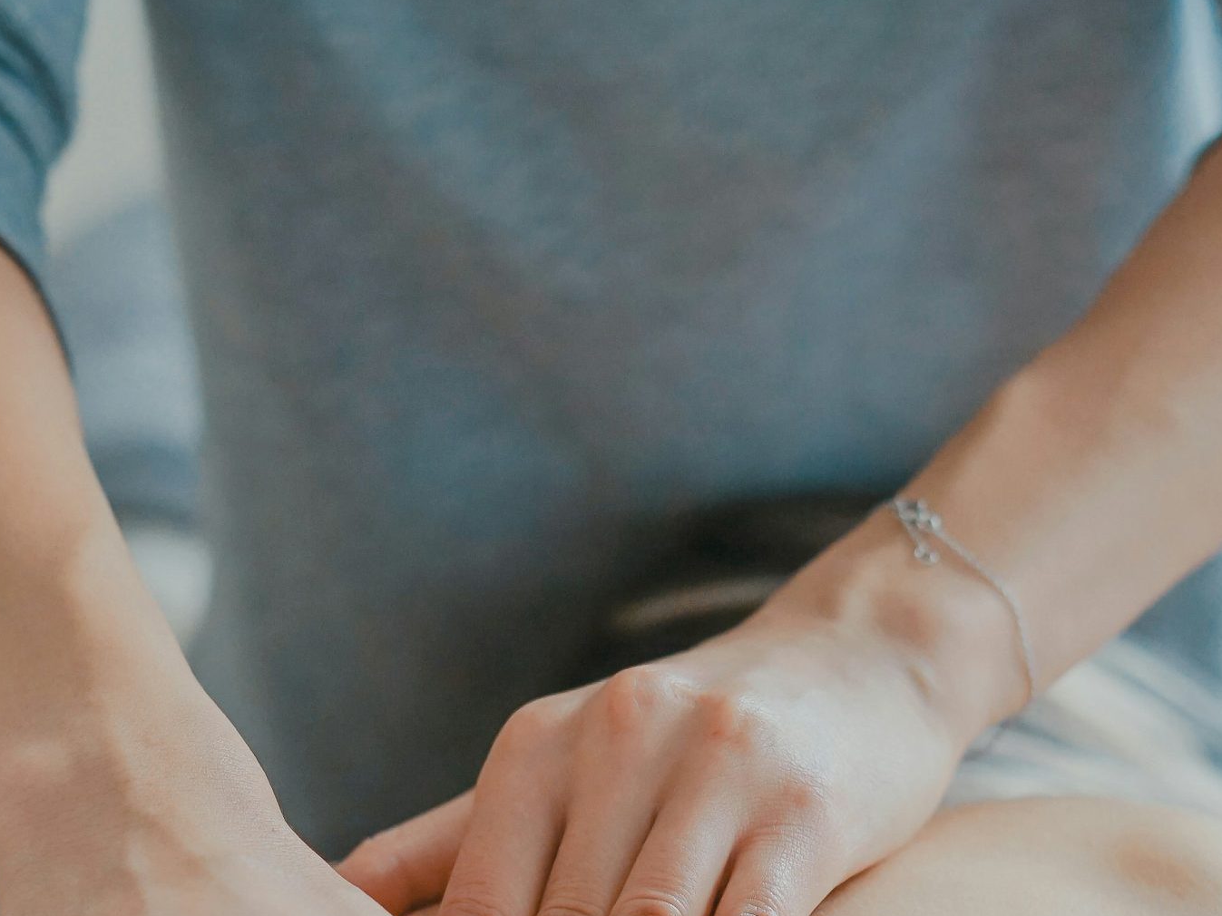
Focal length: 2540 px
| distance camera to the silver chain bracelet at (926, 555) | 0.601 metres. |
